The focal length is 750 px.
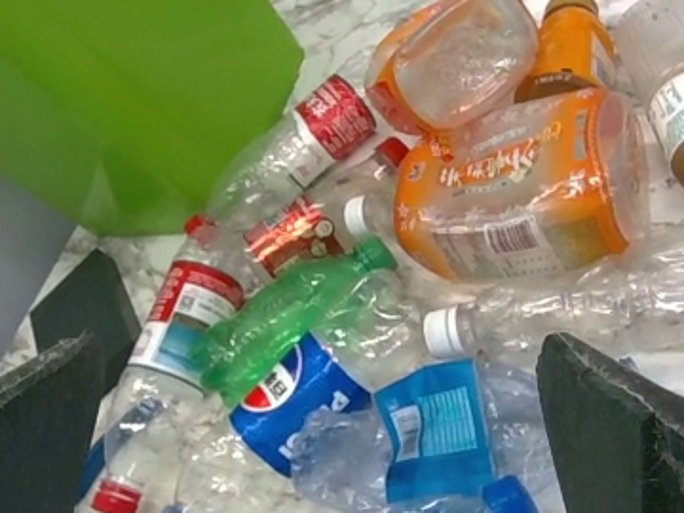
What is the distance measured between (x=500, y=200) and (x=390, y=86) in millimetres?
103

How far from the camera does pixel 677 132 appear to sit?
0.416m

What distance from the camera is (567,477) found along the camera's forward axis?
0.131 metres

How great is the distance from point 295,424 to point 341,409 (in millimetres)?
30

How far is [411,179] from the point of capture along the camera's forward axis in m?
0.480

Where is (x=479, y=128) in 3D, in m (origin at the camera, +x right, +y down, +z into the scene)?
(0.089, -0.083, 0.480)

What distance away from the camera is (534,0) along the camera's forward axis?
2.041 ft

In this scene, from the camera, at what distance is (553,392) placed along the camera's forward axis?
5.41 inches

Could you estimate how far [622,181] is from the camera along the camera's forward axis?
0.409 meters

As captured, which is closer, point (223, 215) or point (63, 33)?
point (63, 33)

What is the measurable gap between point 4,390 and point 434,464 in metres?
0.334

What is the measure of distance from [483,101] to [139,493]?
36.2cm

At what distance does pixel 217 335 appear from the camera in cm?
52.9

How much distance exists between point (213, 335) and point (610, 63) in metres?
0.330

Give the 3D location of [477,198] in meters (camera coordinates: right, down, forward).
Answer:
(0.082, -0.035, 0.452)

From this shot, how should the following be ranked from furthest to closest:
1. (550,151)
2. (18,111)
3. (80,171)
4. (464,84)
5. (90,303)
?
(90,303)
(80,171)
(18,111)
(464,84)
(550,151)

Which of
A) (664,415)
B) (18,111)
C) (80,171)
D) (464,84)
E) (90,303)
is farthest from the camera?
(90,303)

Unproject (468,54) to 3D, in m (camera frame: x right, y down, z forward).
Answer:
(0.080, -0.128, 0.470)

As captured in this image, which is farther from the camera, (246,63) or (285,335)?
(246,63)

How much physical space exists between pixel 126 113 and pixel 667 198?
0.402 metres

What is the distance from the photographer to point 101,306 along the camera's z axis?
2.285 ft

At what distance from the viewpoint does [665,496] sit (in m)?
0.089

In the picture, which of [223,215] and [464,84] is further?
[223,215]
